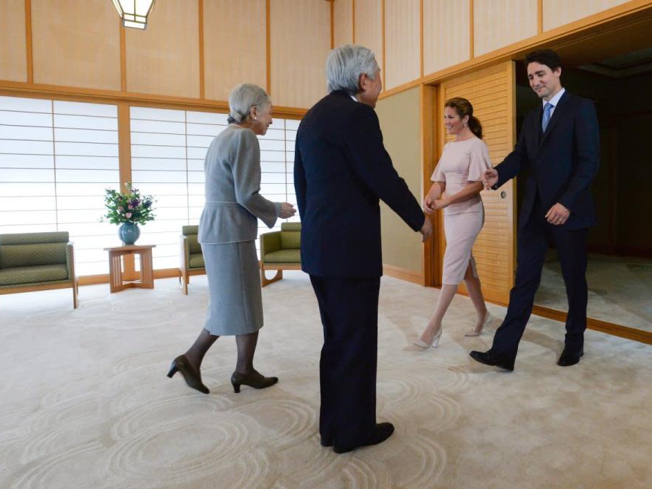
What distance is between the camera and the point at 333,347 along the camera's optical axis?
5.31 ft

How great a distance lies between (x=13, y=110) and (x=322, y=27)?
383 cm

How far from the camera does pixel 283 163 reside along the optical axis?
252 inches

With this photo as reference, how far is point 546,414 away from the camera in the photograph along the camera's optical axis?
6.31 ft

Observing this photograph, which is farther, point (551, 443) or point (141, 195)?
point (141, 195)

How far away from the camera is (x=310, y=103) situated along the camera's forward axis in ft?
20.6

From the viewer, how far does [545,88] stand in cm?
233

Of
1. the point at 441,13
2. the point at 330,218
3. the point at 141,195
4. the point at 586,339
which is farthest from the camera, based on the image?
the point at 141,195

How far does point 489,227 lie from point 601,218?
4.23 m

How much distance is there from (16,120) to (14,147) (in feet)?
0.94

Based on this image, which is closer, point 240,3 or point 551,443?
point 551,443

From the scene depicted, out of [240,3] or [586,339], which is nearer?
[586,339]

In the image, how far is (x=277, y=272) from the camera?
534cm

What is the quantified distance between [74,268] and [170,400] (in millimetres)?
2488

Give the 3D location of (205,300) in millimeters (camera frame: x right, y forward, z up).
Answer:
(-1125, 4339, -523)

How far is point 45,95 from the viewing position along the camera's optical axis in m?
4.92

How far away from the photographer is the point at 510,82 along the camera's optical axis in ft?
12.6

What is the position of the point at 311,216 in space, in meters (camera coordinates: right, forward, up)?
(-0.05, 1.56, 0.09)

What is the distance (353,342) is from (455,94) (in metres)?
3.63

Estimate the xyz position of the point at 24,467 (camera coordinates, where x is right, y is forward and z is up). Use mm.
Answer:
(-1040, 1608, -772)

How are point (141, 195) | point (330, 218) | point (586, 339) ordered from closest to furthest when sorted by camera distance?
point (330, 218)
point (586, 339)
point (141, 195)

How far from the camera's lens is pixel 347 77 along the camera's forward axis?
5.06 ft

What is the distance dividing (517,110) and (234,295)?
275 inches
